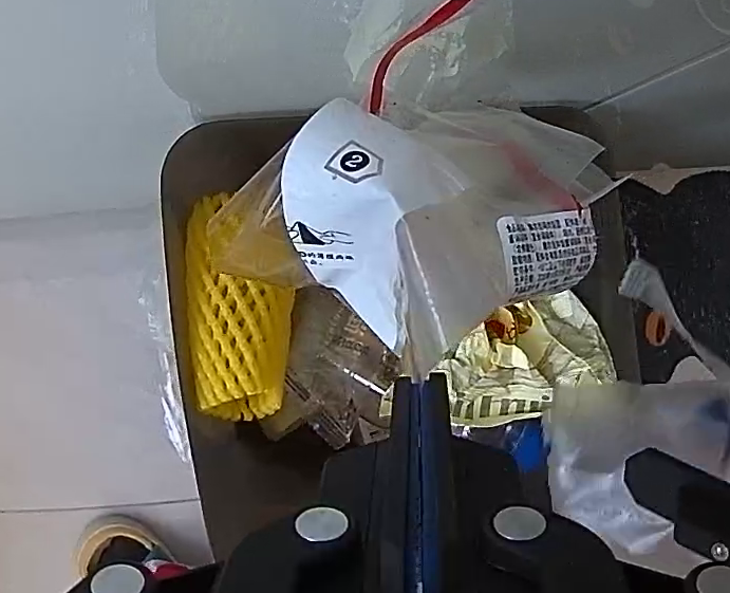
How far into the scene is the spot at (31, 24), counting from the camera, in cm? 13.3 centimeters
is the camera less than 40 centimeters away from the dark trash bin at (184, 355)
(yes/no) yes
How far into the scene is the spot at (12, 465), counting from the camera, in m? 0.565 meters
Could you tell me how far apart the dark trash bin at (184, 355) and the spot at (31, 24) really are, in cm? 14.0 centimeters
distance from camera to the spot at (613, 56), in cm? 20.8 centimeters
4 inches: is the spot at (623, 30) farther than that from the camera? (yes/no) yes
